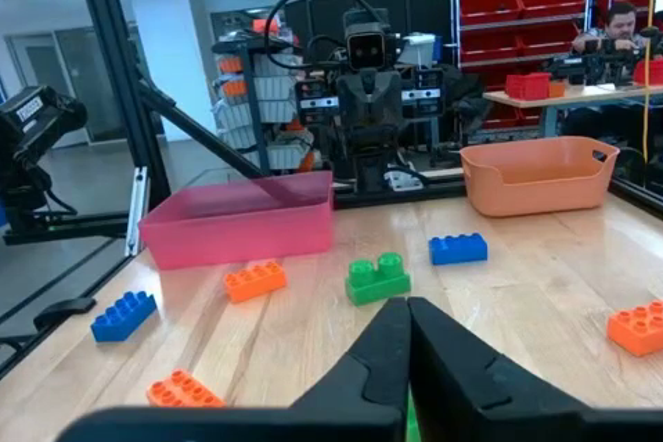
What's the left-right, up-down, front-back correction to get the jaws on the blue block at (115,324)?
[1] 24.8 cm right, 17.3 cm up and 27.4 cm forward [2] 24.8 cm left, 17.3 cm up and 27.4 cm forward [3] 24.8 cm right, 17.3 cm down and 27.4 cm forward [4] 24.8 cm left, 17.3 cm down and 27.4 cm forward
4

Say whether the green block at (374,284) is less than 50 cm from the pincer tips.
[1] No [2] Yes
2

how much do i slide the jaws over and up or down so they're lined up on the orange block at (651,327)
[1] 20.7 cm right and 12.6 cm up [2] 20.7 cm left and 12.6 cm down [3] 20.7 cm right and 12.6 cm down [4] 20.7 cm left and 12.6 cm up
3

If we only count the gripper's forward direction, how far is the orange block at (651,327) from the fingertips?
[1] 34.5 cm [2] 19.5 cm
2

